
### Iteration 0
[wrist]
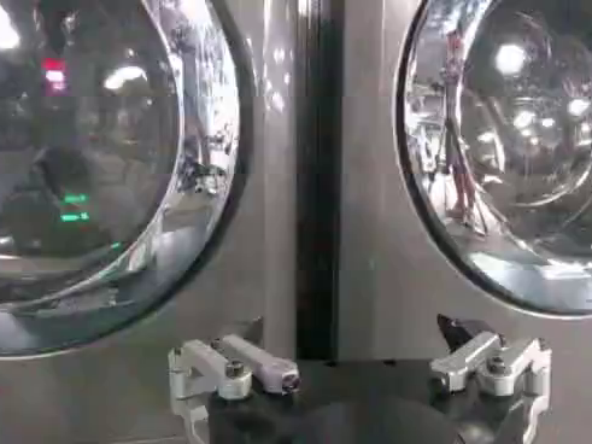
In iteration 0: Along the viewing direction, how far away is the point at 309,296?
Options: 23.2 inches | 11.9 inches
23.2 inches

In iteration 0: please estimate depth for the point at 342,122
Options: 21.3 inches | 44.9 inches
21.3 inches


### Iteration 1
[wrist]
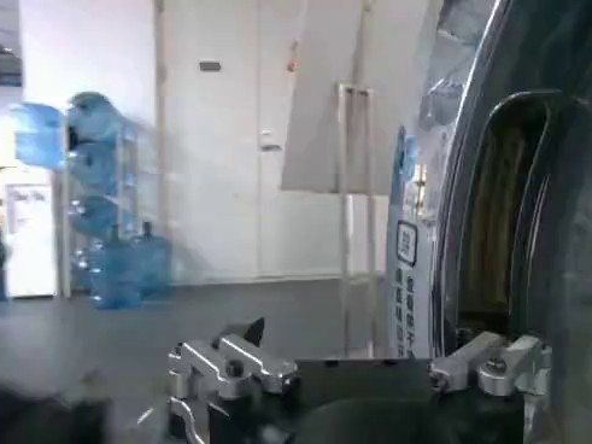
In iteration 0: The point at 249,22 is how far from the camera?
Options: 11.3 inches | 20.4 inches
20.4 inches

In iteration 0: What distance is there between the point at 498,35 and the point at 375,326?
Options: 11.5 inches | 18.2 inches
18.2 inches

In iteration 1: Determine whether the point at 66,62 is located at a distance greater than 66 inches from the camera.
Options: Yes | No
Yes

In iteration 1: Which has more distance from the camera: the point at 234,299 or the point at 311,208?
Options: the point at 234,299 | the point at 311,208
the point at 311,208

